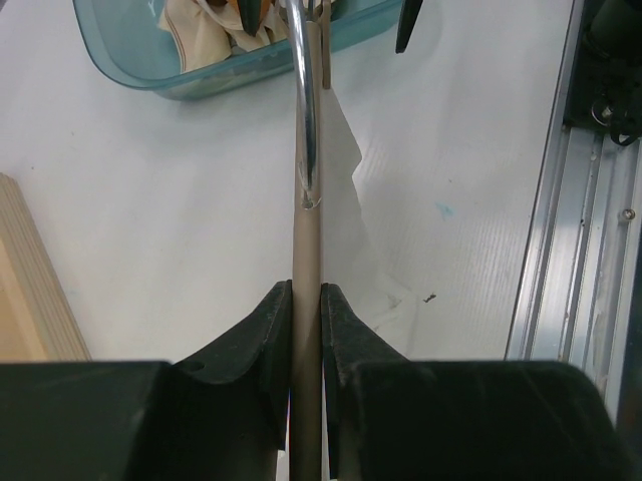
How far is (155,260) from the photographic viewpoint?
1.308 feet

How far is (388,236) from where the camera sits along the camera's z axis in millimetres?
372

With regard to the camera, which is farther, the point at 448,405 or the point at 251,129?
the point at 251,129

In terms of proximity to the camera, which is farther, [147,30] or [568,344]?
[147,30]

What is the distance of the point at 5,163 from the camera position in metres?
0.458

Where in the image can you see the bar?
[306,251]

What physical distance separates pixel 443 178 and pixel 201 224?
24.7 cm

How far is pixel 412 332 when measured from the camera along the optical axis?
347mm

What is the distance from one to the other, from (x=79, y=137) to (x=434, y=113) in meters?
0.402

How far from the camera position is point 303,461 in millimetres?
112

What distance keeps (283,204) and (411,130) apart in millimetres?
151

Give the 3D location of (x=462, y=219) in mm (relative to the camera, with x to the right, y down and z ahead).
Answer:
(130, -25, 367)

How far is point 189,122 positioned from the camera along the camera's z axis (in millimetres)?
438

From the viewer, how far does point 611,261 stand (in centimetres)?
34.1

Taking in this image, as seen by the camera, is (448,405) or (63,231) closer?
(448,405)

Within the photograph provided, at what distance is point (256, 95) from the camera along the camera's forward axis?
435 mm

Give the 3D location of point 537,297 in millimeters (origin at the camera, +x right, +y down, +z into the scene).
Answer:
(187, 45, 341)

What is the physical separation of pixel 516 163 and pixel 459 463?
15.71 inches
